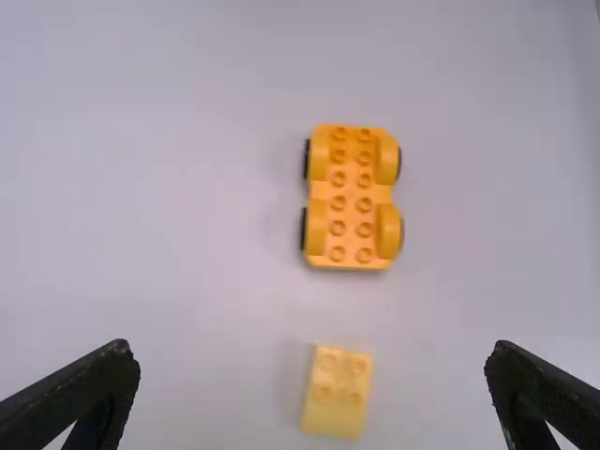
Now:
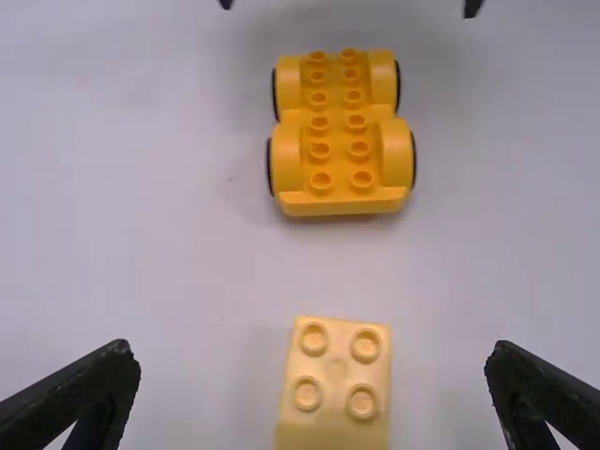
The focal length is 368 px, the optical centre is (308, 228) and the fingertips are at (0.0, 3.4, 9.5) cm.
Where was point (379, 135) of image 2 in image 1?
[380, 223]
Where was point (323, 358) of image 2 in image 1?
[333, 373]
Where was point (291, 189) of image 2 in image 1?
[317, 254]
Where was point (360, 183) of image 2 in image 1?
[363, 256]
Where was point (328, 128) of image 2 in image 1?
[345, 206]
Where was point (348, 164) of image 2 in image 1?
[356, 238]
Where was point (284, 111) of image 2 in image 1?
[314, 181]
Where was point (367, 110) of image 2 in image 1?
[374, 190]
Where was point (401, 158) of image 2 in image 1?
[392, 240]
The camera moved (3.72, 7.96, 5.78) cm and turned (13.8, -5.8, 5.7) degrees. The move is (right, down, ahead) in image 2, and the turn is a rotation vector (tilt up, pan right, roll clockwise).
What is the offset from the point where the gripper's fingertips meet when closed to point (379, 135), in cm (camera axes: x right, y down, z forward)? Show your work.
Match in image 1: (380, 223)
Lens distortion: small
With the camera's turn undone = (380, 223) rotated by (-13.8, 5.8, -5.7) degrees = (426, 305)
Shift in y = 305 - 135 = 170 px
Pixels from centre = 305 - 228 = 77 px
Depth = (focal length · move down - pixels from centre · move ahead) / shift = (368 · 7.96 - 77 · 5.78) / 170 = (2929.28 - 445.06) / 170 = 2484.22 / 170 = 14.6 cm
Right of the camera = (x - centre x) · depth / focal length = (379 - 308) · 14.6 / 368 = 2.8 cm
Down from the camera = (y - centre y) · depth / focal length = (135 - 228) · 14.6 / 368 = -3.7 cm
Offset = (right, down, depth) - fingertips = (2.8, -3.7, 14.6) - (0.0, 3.4, 9.5) = (2.8, -7.1, 5.1) cm
If I closed now, would that point be between the fingertips? no
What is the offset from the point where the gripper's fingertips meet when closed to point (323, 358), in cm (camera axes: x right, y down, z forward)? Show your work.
Match in image 1: (333, 373)
Lens distortion: small
With the camera's turn undone = (333, 373) rotated by (-13.8, 5.8, -5.7) degrees = (399, 486)
Shift in y = 486 - 358 = 128 px
Pixels from centre = 486 - 228 = 258 px
Depth = (focal length · move down - pixels from centre · move ahead) / shift = (368 · 7.96 - 258 · 5.78) / 128 = (2929.28 - 1491.24) / 128 = 1438.04 / 128 = 11.2 cm
Right of the camera = (x - centre x) · depth / focal length = (323 - 308) · 11.2 / 368 = 0.5 cm
Down from the camera = (y - centre y) · depth / focal length = (358 - 228) · 11.2 / 368 = 4.0 cm
Offset = (right, down, depth) - fingertips = (0.5, 4.0, 11.2) - (0.0, 3.4, 9.5) = (0.5, 0.6, 1.7) cm
If I closed now, would that point be between the fingertips? maybe
